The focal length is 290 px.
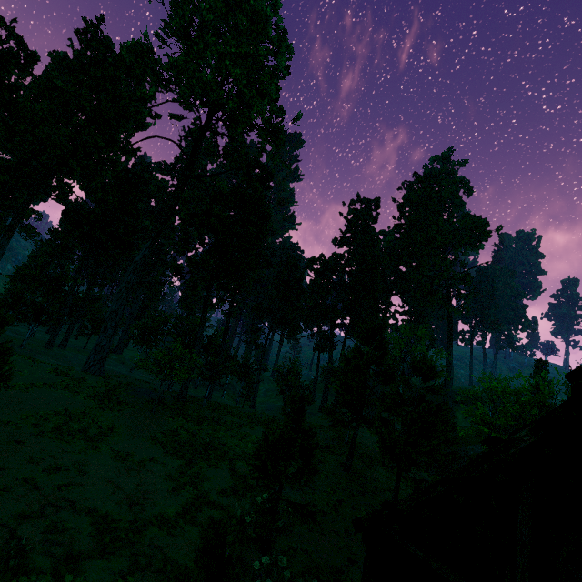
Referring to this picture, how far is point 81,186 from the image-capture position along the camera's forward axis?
36.1 metres

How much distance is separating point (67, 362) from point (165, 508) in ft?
79.0

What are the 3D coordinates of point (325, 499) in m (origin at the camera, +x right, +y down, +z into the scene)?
(1.94, 11.90, 16.59)

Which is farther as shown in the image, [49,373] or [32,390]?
[49,373]

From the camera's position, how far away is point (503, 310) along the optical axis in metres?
77.4

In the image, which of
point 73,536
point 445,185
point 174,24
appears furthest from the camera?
point 445,185

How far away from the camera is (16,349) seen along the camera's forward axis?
27078 mm

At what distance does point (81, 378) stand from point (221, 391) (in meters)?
27.2

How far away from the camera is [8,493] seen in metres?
11.0

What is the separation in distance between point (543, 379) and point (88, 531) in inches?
2203

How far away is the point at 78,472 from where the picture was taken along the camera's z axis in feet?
44.5

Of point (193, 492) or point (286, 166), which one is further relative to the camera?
point (286, 166)

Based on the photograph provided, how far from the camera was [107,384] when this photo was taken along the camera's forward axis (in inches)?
1003

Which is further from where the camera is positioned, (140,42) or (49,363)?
(140,42)

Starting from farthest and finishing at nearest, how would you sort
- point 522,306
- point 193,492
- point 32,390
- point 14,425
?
point 522,306 → point 32,390 → point 14,425 → point 193,492

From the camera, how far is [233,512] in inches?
534

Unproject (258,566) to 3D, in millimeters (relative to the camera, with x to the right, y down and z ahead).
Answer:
(-1083, 9262, 9766)

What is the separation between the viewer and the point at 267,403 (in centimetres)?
4825

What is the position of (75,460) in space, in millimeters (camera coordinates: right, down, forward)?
(-10750, 8442, 14484)

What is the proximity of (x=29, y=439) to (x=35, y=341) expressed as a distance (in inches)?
917

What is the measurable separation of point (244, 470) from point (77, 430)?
10410mm

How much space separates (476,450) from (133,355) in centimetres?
5084

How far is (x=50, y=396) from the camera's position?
20562 millimetres
